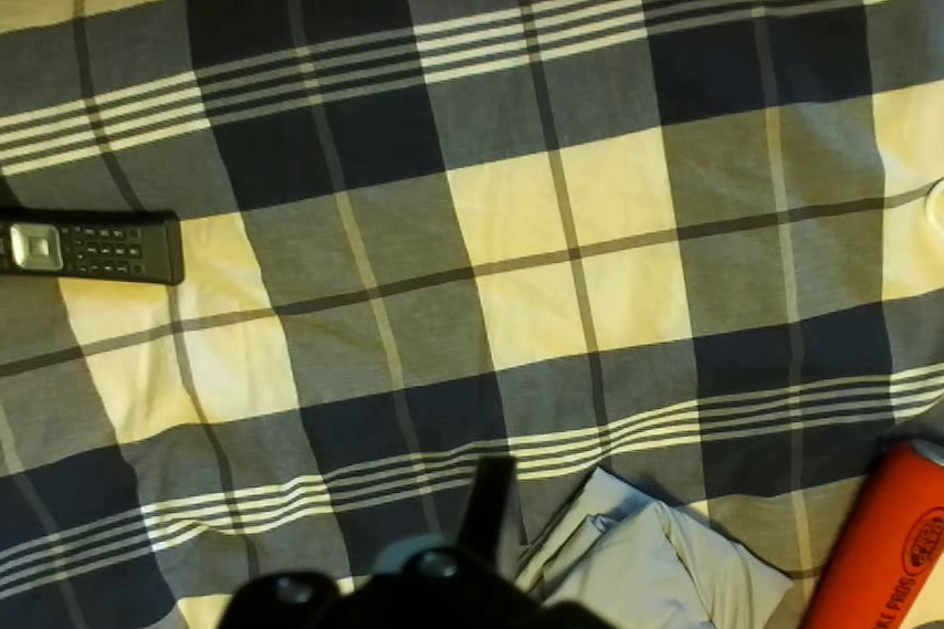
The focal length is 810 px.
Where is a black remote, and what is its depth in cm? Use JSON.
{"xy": [117, 247], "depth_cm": 60.2}
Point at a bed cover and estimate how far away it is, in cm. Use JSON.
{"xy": [559, 247], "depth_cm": 61.2}
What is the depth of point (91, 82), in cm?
57.7
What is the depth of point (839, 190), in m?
0.598
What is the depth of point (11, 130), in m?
0.585
